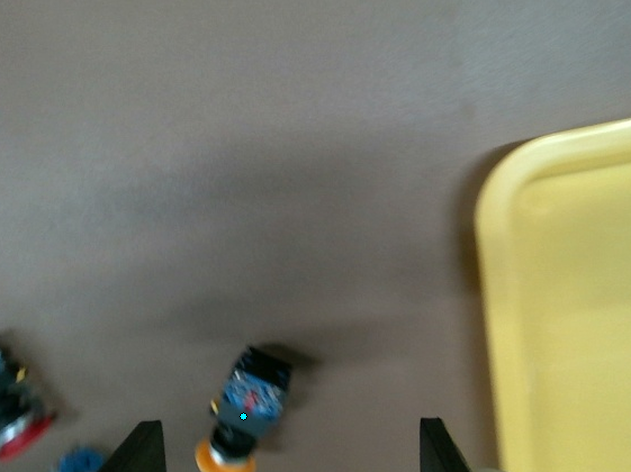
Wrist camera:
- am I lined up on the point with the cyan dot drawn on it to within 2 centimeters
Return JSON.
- {"answer": false}
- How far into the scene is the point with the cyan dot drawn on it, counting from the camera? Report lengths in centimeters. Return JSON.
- {"answer_cm": 25.9}
